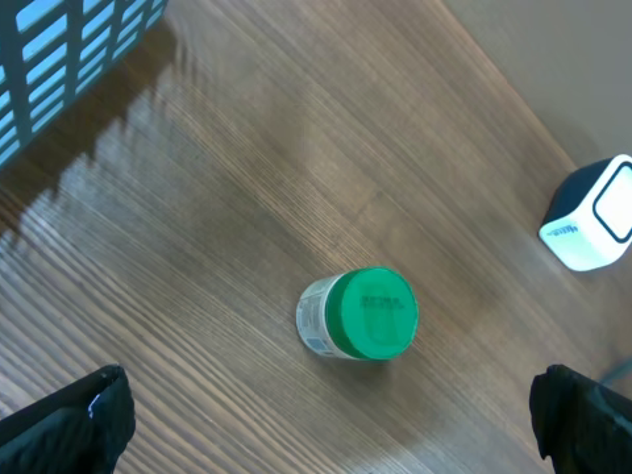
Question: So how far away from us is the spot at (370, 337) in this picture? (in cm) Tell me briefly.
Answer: 29.5cm or so.

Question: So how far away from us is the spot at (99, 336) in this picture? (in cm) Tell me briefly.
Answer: 30.2cm or so.

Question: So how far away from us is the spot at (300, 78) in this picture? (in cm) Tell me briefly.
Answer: 41.9cm or so.

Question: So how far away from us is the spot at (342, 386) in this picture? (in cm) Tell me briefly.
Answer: 37.0cm or so.

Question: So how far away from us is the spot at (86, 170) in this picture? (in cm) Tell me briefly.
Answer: 32.0cm or so.

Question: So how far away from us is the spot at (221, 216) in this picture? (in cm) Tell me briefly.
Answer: 35.6cm or so.

